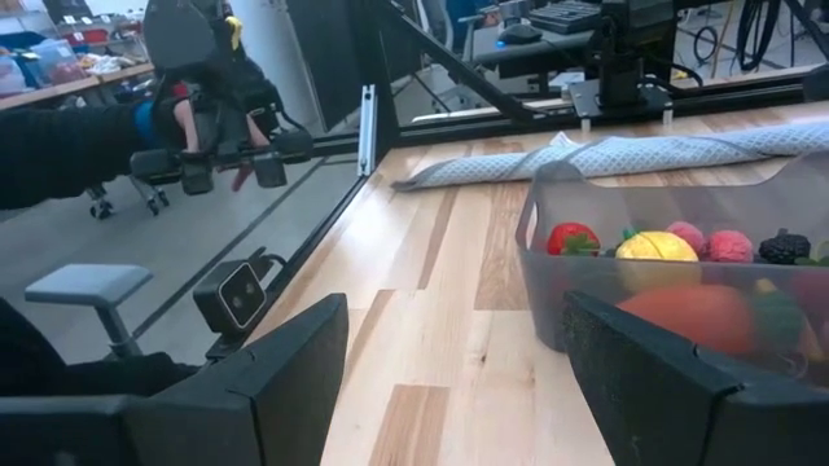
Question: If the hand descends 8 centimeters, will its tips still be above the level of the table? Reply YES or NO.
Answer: YES

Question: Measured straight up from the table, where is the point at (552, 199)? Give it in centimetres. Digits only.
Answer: 5.5

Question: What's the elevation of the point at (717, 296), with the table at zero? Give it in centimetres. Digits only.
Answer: 6.4

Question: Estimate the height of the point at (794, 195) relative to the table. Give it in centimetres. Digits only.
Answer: 5.7

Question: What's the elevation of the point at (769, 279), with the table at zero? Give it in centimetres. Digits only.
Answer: 7.7

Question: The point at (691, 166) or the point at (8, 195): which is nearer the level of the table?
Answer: point at (691, 166)

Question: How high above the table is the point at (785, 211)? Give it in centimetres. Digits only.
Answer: 4.4

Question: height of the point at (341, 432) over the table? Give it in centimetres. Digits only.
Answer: 0.0

